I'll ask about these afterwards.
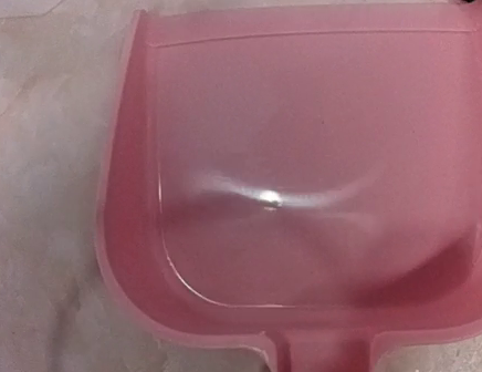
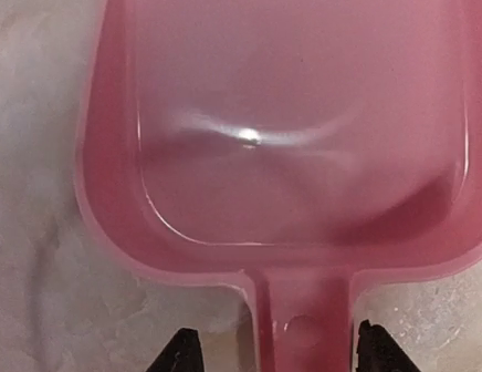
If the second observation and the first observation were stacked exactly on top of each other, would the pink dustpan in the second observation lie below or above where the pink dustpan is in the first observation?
above
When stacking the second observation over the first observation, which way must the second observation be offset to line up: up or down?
down
